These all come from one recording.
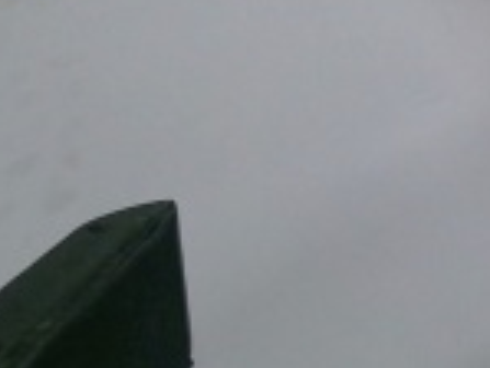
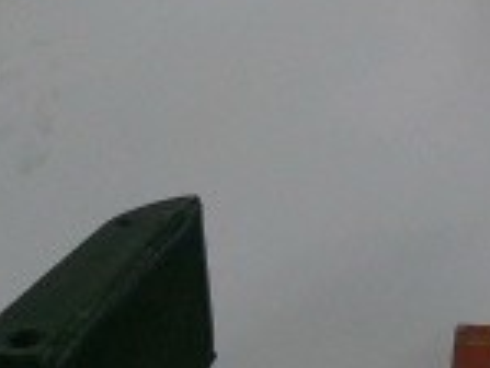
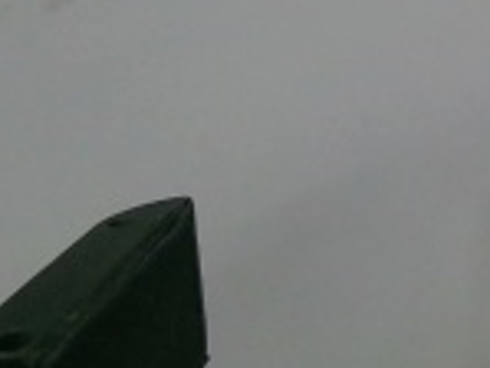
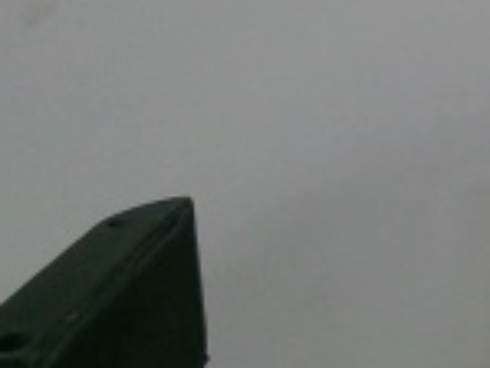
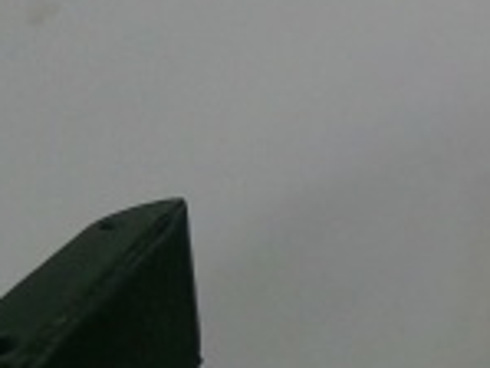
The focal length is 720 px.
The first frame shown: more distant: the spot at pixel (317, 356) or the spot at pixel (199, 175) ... The spot at pixel (199, 175).
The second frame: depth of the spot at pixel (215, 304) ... 9 inches.
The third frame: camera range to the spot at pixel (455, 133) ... 8 inches.
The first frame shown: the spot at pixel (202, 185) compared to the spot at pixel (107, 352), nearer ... The spot at pixel (107, 352).
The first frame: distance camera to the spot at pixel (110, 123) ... 13 inches.
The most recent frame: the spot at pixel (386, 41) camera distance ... 9 inches.
